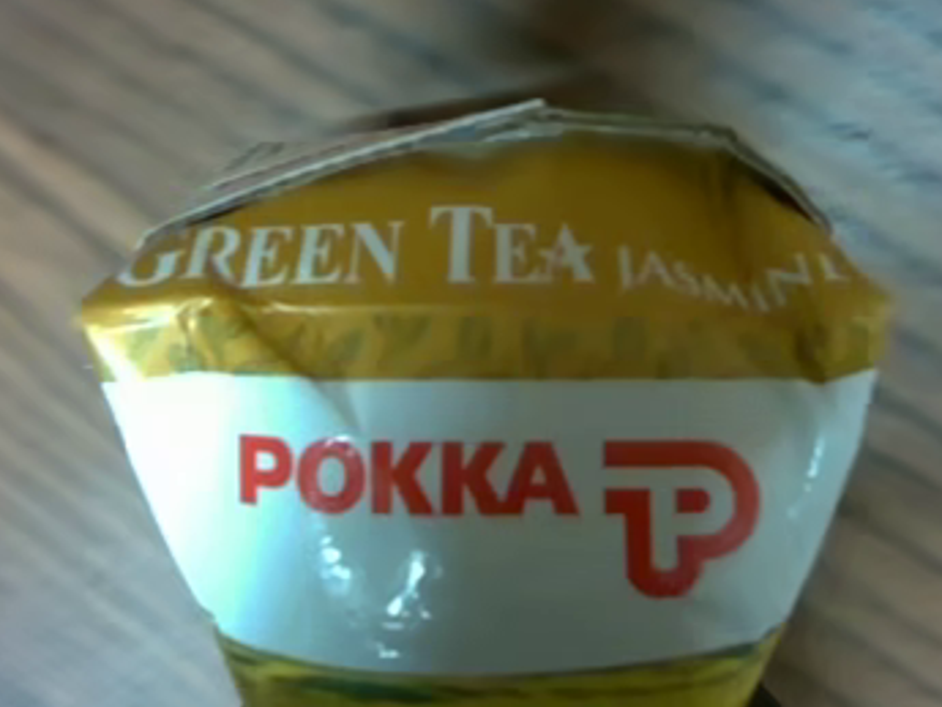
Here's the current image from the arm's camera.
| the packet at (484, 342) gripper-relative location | Left 1 mm, then up 46 mm, then back 20 mm |
